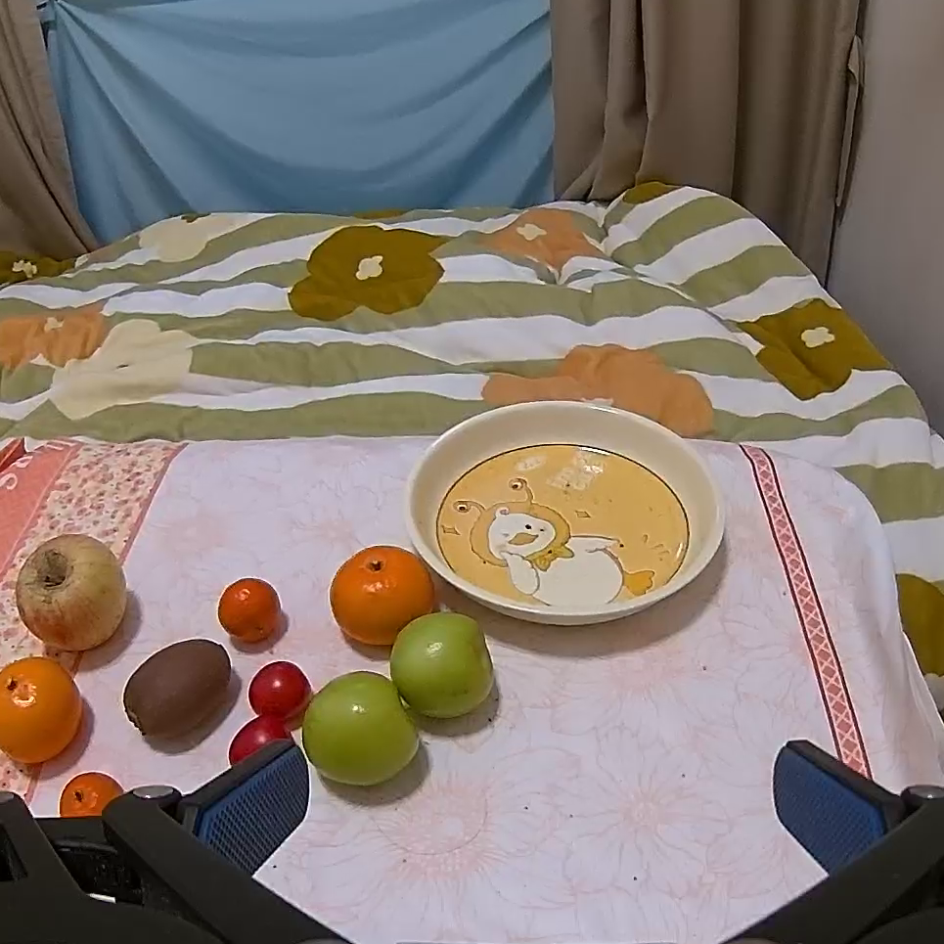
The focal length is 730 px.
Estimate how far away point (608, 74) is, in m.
1.112
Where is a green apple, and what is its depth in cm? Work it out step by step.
Location: (358, 730)
Edges: (330, 682), (382, 782)
Span in the image = √((382 - 330)² + (782 - 682)²) = 113 px
Physical span ≈ 5.3 cm
Distance = focal length × physical span / span in the image = 730 × 5.3 / 113 = 34.2 cm
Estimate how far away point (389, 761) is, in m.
0.331
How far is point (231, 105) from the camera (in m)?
1.276
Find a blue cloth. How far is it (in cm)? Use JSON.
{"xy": [337, 94], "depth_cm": 130.4}
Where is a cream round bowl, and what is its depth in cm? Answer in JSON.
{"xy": [526, 425], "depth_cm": 51.8}
